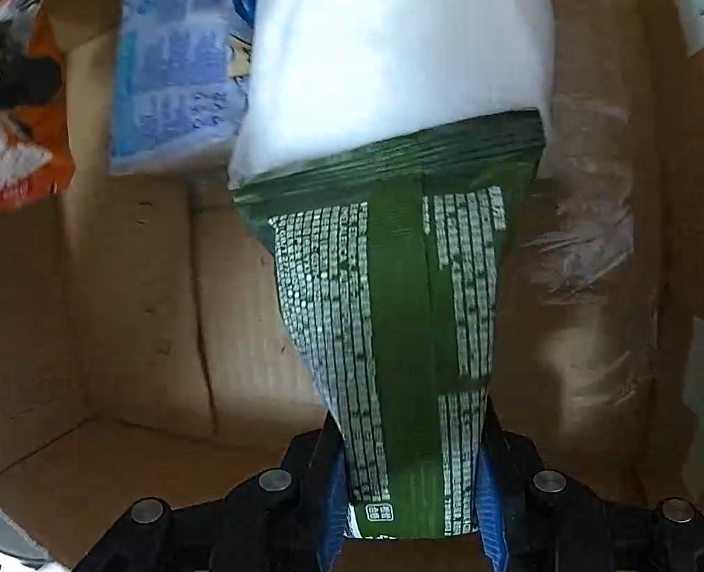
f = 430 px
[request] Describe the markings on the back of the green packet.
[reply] Columns of small printed text on pale strips
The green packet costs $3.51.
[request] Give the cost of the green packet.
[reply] $3.51
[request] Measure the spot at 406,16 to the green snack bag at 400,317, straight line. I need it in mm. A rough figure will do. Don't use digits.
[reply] Sixty-nine millimetres.
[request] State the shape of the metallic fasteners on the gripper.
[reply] Round
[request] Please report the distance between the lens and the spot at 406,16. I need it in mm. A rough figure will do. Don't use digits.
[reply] Eighty-five millimetres.
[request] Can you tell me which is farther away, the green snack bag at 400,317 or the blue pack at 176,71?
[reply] The blue pack.
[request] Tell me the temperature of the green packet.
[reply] Can't tell from the photo
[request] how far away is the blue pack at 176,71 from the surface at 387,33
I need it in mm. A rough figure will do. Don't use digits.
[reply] Eighty-nine millimetres.
